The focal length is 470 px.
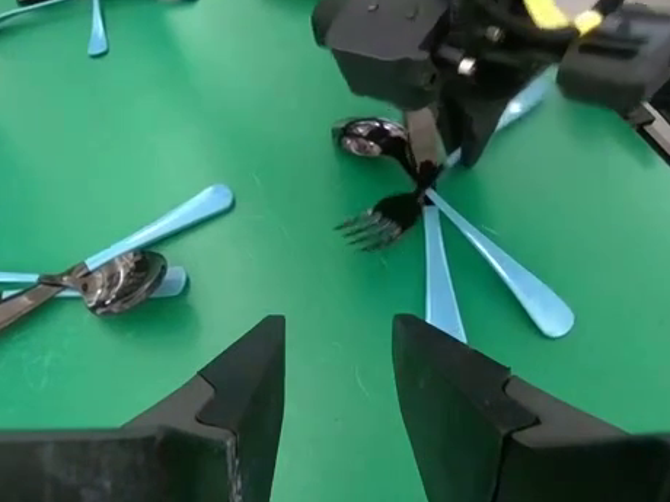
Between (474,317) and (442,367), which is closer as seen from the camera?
(442,367)

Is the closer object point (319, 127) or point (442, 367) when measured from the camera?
point (442, 367)

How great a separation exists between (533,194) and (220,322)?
20.7 centimetres

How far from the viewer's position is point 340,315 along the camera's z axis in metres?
0.27

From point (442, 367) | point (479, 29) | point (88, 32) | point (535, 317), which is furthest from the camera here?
point (88, 32)

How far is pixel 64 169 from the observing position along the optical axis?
0.33 metres

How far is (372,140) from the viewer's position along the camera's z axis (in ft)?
1.03

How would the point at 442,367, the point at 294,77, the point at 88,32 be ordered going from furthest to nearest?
the point at 88,32, the point at 294,77, the point at 442,367

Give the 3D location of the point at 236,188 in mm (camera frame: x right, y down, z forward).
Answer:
(-67, -42, 317)

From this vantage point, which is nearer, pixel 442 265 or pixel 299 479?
pixel 299 479

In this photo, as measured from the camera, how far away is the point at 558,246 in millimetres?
283

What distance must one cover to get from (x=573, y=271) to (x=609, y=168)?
0.09 meters

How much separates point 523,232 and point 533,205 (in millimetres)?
22

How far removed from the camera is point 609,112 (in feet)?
1.11

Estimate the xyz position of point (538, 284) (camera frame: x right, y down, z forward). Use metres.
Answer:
(0.110, 0.018, 0.265)

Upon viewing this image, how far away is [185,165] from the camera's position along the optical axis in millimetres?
331

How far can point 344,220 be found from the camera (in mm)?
299

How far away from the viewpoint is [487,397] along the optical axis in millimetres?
69

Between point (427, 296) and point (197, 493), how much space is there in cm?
23.2

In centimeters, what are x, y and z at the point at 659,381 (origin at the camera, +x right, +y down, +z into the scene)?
(15.8, 6.4, 23.9)

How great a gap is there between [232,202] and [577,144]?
0.23 m

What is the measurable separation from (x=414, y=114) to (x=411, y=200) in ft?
0.20

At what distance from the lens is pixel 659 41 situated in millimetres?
191
